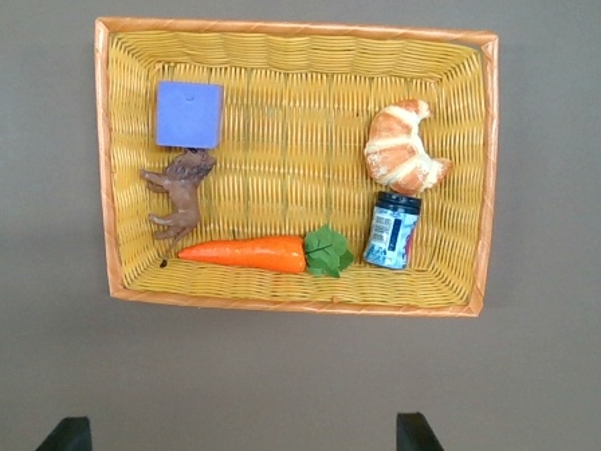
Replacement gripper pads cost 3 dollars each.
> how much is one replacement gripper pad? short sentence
One replacement gripper pad costs 3 dollars.
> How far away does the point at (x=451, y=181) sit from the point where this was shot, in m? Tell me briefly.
It's 0.567 m away.
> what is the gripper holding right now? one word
Nothing
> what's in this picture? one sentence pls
A yellow wicker basket on a grey surface holds a blue block, a toy lion, a carrot, a croissant and a small blue container with a dark lid.
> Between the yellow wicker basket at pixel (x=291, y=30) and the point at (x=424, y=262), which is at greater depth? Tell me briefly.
I think the point at (x=424, y=262).
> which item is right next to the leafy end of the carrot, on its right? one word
Container
